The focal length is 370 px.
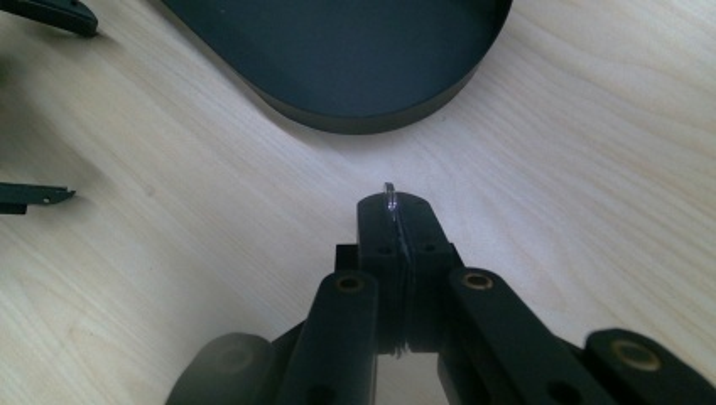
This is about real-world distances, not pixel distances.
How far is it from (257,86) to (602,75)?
181mm

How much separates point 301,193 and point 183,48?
0.11 metres

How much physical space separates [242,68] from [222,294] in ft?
0.41

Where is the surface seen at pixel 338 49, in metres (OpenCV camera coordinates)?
(-0.010, -0.084, 0.201)

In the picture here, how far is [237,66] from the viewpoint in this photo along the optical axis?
202 millimetres

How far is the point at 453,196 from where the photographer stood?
0.19m

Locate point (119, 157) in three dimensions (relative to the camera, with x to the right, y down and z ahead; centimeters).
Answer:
(-13.2, -2.5, 20.3)

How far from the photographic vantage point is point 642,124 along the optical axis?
191mm

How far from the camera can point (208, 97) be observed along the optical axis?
203mm

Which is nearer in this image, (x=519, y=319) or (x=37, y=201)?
(x=519, y=319)

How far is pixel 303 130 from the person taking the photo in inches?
7.83

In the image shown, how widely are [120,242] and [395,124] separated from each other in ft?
0.53

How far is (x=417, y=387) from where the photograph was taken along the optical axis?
182 mm

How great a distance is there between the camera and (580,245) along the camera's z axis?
0.609ft

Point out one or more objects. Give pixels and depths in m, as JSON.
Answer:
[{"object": "pale wooden table", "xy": [591, 169], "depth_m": 0.189}]

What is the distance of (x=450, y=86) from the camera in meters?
0.17

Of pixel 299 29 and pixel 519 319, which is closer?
pixel 519 319
